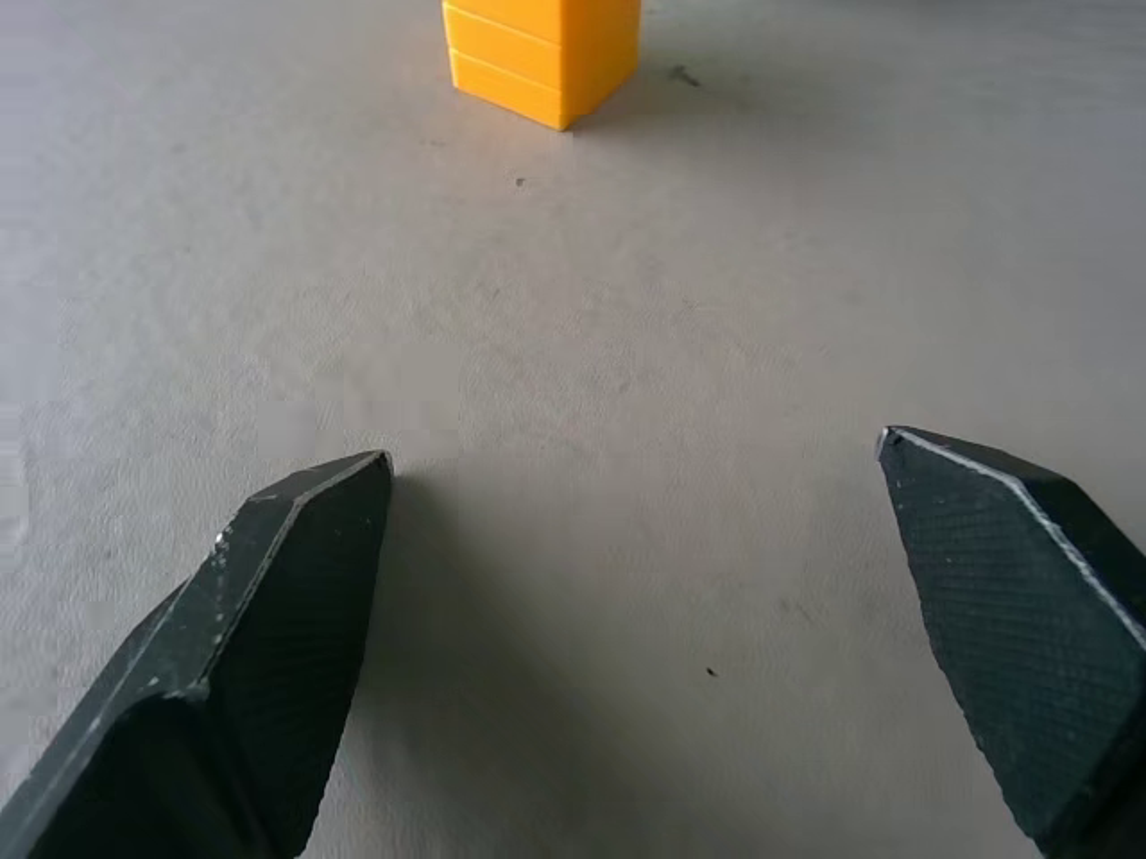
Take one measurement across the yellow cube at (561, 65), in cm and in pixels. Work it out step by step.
True size ≈ 4.1 cm
Edge pixels: (450, 65), (636, 65)
Apparent size = 636 - 450 = 186 px
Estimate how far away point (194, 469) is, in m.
0.101
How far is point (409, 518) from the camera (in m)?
0.102
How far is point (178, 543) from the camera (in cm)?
9.6
